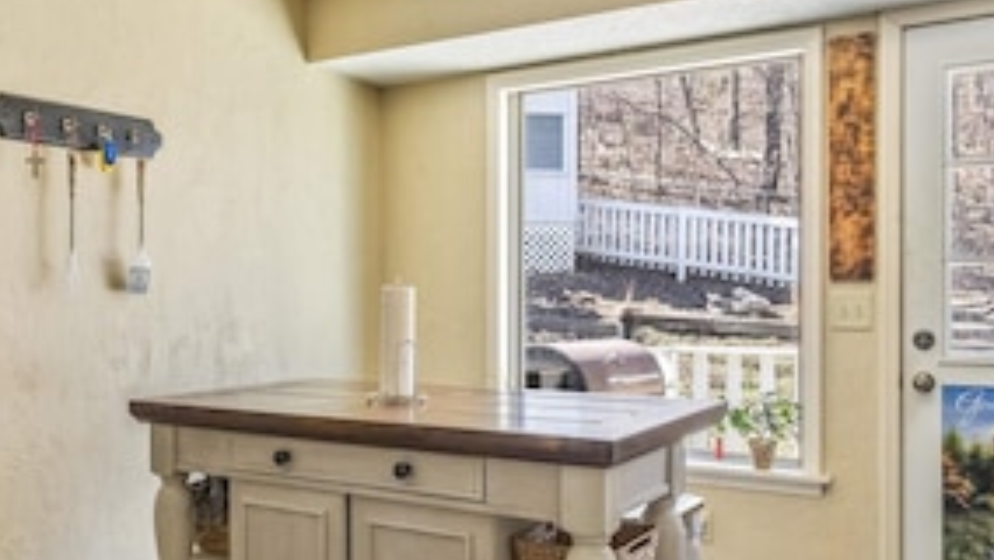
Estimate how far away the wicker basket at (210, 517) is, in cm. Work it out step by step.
Opposite edges: (210, 475), (209, 557)
Physical size ≈ 22.6 cm
Size in pixels = sqrt((210 - 209)^2 + (557 - 475)^2) = 82 px
Focal length ≈ 1030 px
Depth = focal length * physical size / size in pixels = 1030 * 22.6 / 82 = 283.9 cm
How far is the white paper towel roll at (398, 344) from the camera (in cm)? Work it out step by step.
Opposite edges: (398, 283), (397, 403)
Physical size ≈ 31.0 cm
Size in pixels = sqrt((398 - 397)^2 + (403 - 283)^2) = 120 px
Depth = focal length * physical size / size in pixels = 1030 * 31.0 / 120 = 266.1 cm
